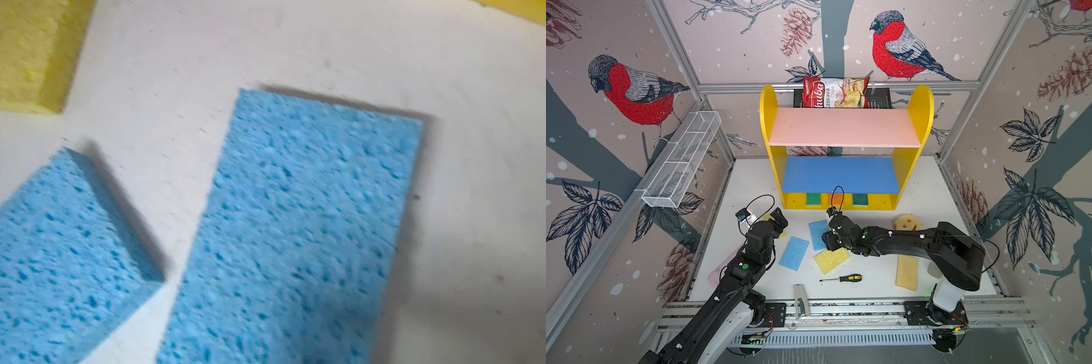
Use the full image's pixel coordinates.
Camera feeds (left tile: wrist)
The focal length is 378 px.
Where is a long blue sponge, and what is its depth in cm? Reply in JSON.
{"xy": [285, 247], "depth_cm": 13.8}
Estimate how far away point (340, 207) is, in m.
0.14
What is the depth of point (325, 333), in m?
0.13
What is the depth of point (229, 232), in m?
0.14
